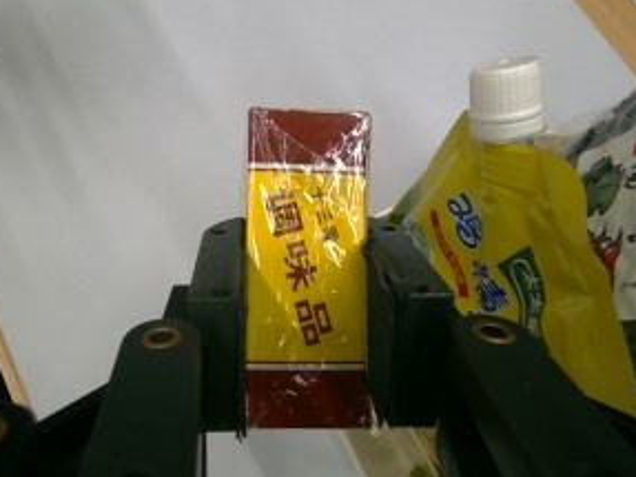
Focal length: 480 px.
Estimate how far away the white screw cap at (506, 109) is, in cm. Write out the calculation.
Actual span ~ 2.3 cm
Endpoints: (503, 60), (509, 140)
Span in the image = sqrt((509 - 503)**2 + (140 - 60)**2) = 80 px
Distance from the camera = focal length * actual span / span in the image = 480 * 2.3 / 80 = 13.8 cm
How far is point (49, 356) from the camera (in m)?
0.31
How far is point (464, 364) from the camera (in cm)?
6.5
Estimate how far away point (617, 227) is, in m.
0.22
